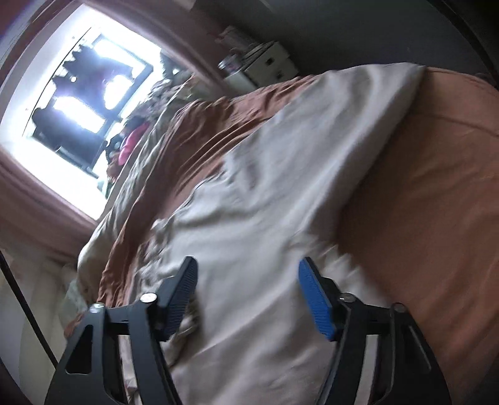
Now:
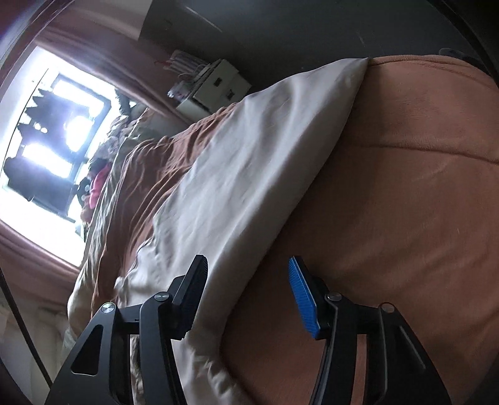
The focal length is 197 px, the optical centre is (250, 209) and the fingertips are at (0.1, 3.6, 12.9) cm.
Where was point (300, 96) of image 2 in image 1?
[380, 78]
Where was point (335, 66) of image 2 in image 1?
[402, 65]
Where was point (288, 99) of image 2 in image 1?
[369, 79]
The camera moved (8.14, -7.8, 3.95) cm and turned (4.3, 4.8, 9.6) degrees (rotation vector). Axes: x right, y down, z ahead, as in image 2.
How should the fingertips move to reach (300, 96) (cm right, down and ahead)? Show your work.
Match in image 1: (380, 78)
Lens distortion: too large to triangulate
Depth by eye ≈ 15.9 cm
Right of the camera ≈ 4.8 cm
Down from the camera ≈ -10.7 cm
Offset = (right, down, depth) - fingertips = (4.8, -10.7, 15.9) - (0.1, 3.6, 12.9) = (4.7, -14.3, 3.0) cm
Between the fingers? no
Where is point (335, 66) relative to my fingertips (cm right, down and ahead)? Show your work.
Match in image 1: (402, 65)
Lens distortion: too large to triangulate
Depth by eye ≈ 14.3 cm
Right of the camera ≈ 8.4 cm
Down from the camera ≈ -14.2 cm
Offset = (right, down, depth) - fingertips = (8.4, -14.2, 14.3) - (0.1, 3.6, 12.9) = (8.3, -17.8, 1.4) cm
Between the fingers? no
